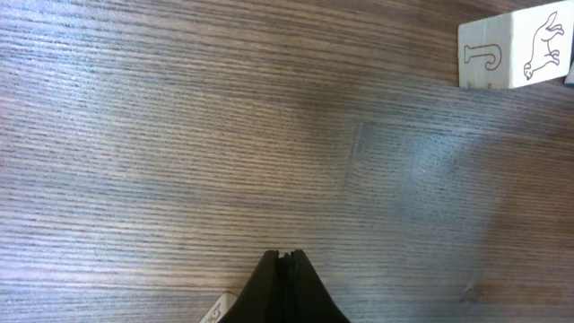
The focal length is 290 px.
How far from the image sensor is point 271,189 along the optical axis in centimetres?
14.2

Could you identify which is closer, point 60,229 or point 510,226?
point 60,229

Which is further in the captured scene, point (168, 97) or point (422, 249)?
point (422, 249)

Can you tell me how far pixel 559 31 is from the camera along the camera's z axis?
0.118 metres

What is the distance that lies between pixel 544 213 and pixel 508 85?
11.5 cm

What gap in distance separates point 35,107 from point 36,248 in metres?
0.062

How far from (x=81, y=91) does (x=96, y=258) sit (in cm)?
7.5

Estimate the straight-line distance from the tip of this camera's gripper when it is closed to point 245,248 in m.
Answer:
0.057

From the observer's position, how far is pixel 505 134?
16.2cm

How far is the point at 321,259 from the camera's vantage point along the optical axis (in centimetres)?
15.8

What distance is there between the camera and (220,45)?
0.121 m

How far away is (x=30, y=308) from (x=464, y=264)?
234mm

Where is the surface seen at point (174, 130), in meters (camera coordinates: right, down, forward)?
(-0.049, -0.014, 0.126)

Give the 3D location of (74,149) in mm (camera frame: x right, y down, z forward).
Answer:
(-88, -5, 120)

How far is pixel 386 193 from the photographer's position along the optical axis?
156 mm

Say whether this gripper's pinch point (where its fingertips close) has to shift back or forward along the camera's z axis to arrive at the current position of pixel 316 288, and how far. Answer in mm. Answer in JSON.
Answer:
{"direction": "back", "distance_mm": 28}

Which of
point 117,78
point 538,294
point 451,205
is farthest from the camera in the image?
point 538,294

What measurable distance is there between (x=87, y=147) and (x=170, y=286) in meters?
0.076

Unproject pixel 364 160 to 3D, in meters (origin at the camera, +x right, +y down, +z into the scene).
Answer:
(0.039, -0.001, 0.148)

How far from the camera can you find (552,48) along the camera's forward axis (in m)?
0.120

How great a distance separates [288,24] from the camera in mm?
124

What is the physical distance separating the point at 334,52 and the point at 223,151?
2.65 inches

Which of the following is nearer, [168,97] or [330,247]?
[168,97]

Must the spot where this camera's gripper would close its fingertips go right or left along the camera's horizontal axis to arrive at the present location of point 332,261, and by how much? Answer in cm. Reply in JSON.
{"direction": "right", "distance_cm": 2.5}

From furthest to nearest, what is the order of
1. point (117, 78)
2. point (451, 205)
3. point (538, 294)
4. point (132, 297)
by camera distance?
point (538, 294) → point (451, 205) → point (132, 297) → point (117, 78)

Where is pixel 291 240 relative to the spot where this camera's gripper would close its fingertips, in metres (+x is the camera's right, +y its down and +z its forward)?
(0.003, 0.007, 0.056)

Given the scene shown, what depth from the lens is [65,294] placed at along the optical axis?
0.134m
